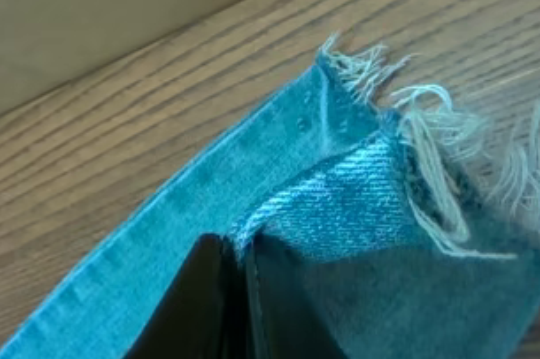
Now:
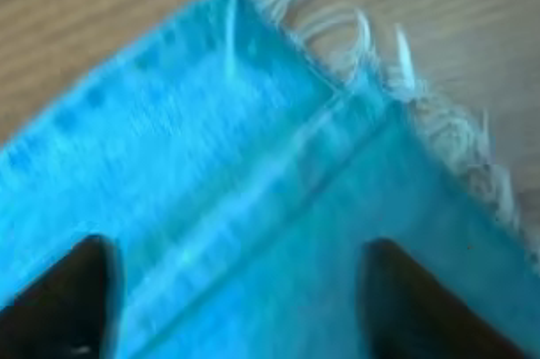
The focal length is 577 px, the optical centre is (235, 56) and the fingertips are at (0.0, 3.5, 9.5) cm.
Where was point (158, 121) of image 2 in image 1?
[261, 193]
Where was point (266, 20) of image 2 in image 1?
[356, 97]
